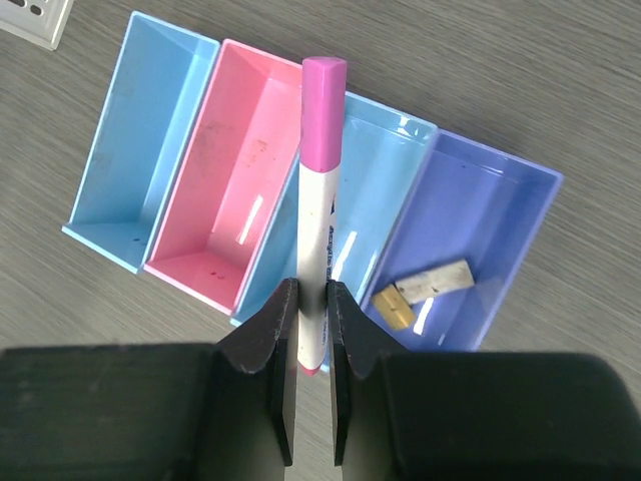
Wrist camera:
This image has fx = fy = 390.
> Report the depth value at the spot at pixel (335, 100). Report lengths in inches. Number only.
4.3
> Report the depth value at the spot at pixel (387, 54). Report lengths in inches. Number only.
11.7
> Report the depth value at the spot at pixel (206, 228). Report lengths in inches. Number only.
13.0
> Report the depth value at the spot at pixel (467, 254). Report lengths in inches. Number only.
11.6
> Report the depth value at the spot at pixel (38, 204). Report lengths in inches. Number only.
15.3
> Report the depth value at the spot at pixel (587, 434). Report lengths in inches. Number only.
1.2
